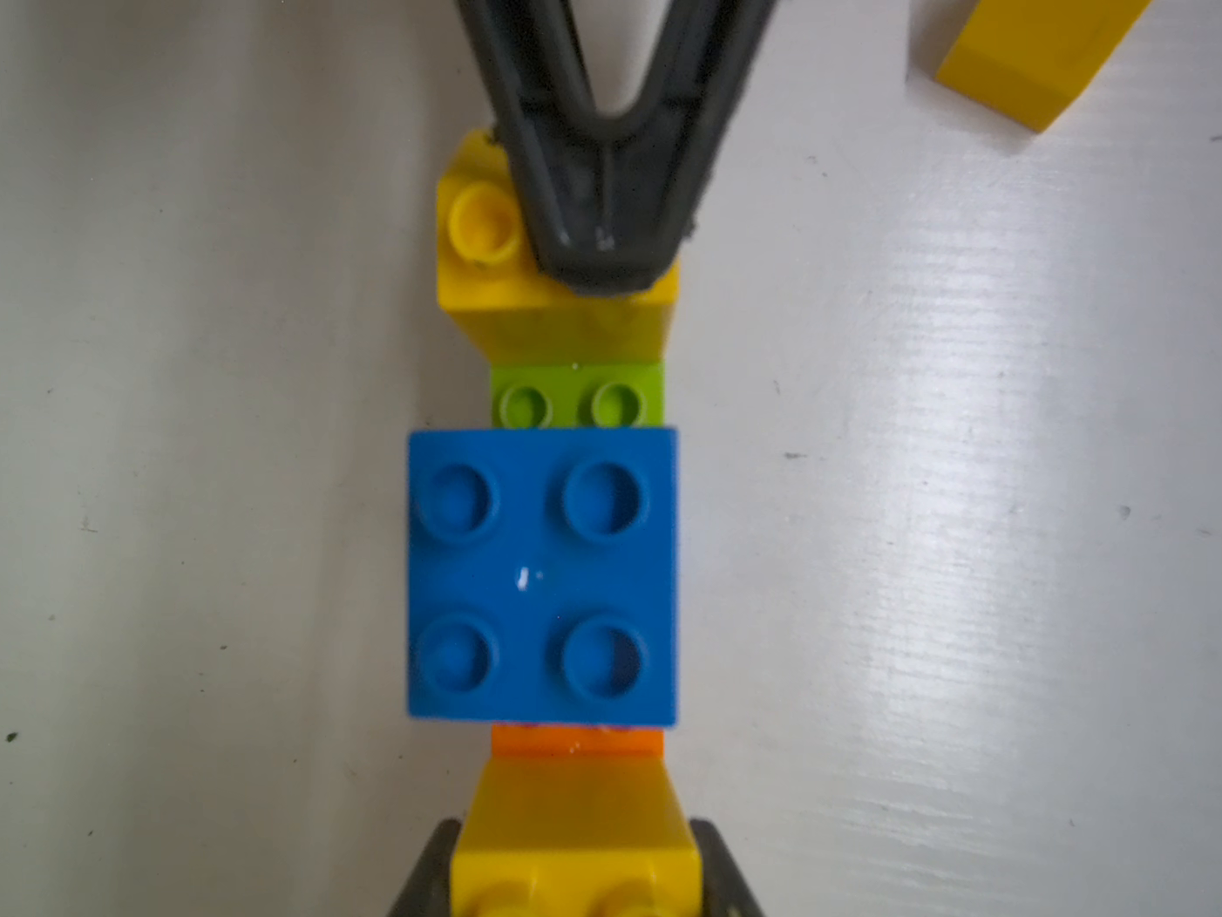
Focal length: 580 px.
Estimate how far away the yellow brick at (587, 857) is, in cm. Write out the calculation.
Physical size ≈ 3.1 cm
Endpoints: (452, 863), (697, 853)
Apparent size = √((697 − 452)² + (863 − 853)²) = 245 px
Distance = focal length × physical size ÷ apparent size = 580 × 3.1 ÷ 245 = 7.3 cm
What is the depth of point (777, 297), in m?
0.158
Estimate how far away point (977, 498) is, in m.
0.152
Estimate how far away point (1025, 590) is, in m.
0.150
